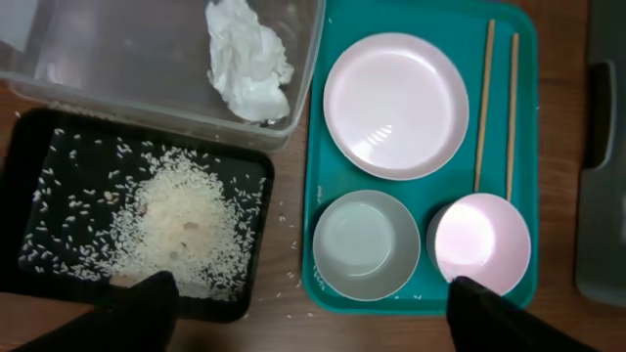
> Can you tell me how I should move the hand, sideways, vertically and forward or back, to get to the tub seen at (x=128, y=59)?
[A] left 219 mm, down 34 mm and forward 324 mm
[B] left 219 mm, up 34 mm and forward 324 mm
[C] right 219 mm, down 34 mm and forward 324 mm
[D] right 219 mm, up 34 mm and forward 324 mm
B
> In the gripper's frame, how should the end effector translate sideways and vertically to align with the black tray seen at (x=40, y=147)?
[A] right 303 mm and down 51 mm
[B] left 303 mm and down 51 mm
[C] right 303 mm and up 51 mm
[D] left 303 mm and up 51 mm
B
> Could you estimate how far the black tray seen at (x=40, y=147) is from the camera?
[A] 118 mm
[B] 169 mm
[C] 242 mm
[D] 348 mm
D
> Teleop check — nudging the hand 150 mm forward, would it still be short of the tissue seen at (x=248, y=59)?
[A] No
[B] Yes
B
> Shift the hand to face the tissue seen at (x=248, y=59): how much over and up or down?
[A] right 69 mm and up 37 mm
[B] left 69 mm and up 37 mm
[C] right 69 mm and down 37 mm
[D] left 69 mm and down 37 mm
B
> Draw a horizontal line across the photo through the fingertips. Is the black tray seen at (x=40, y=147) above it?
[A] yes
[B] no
A
